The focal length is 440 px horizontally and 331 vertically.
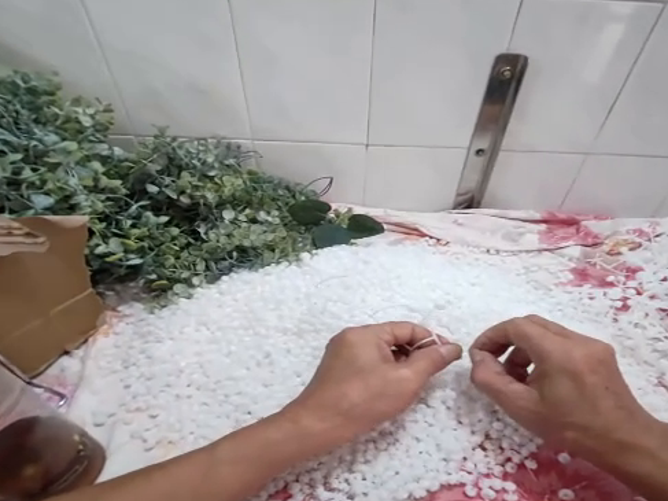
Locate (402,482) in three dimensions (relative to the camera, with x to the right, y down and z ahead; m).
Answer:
(0.046, 0.207, 0.267)

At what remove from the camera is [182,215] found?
0.542 meters

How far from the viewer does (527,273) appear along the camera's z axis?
51.6cm

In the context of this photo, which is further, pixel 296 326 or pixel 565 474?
pixel 296 326

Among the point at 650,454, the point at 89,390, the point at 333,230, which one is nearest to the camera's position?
the point at 650,454

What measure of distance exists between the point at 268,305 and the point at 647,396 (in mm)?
354

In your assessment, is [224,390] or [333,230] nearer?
[224,390]

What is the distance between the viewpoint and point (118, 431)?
0.330 m

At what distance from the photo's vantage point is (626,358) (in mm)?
384

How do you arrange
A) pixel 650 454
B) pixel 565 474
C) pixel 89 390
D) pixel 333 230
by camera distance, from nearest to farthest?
pixel 650 454, pixel 565 474, pixel 89 390, pixel 333 230

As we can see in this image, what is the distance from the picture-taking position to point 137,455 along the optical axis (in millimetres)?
311

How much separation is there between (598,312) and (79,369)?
19.96 inches

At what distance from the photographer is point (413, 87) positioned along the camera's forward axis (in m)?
0.559

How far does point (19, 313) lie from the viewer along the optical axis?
35.9 centimetres

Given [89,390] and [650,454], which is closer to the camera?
[650,454]

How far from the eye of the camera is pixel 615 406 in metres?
0.233

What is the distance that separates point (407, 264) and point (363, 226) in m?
0.089

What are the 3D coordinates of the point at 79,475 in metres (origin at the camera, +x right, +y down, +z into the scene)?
(-0.168, 0.196, 0.277)

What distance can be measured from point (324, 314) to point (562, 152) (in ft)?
1.475

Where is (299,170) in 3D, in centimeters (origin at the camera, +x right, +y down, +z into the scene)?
(-4.4, -13.7, 64.3)

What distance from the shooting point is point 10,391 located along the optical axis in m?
0.239

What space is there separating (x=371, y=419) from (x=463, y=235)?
40.3 centimetres

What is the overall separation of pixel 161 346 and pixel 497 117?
51.2cm
